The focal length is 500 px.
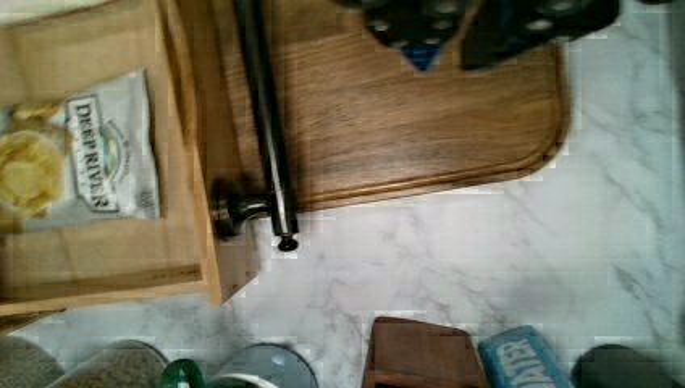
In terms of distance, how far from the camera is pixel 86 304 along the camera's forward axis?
1.243ft

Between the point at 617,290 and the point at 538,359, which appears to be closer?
the point at 538,359

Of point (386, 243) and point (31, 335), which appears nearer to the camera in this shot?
point (386, 243)

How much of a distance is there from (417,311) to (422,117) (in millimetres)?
176

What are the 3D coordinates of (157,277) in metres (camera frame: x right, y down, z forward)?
(-0.163, 0.075, 0.423)

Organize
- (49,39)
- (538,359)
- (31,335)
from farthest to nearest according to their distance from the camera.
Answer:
(31,335) > (49,39) > (538,359)

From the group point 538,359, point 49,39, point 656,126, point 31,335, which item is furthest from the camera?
point 31,335

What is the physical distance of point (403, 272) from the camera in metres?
0.456

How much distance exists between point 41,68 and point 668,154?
551mm

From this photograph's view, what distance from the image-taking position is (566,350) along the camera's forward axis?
0.440 meters

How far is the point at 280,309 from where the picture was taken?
47.4cm

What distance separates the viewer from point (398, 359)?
14.75 inches

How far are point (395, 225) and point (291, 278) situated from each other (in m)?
0.110

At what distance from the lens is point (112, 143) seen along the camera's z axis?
0.423 metres

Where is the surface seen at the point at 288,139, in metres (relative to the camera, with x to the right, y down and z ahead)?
(-0.056, -0.044, 0.450)

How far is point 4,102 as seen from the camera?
459 mm

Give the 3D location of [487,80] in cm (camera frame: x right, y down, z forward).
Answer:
(11.7, -9.3, 42.6)

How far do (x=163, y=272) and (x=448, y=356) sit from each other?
0.252m

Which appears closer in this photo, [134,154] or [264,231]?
[134,154]

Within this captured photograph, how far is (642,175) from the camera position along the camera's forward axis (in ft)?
1.370

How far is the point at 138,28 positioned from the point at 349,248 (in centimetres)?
27.2

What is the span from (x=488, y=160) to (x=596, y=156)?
89 mm

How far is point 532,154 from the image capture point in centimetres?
42.5
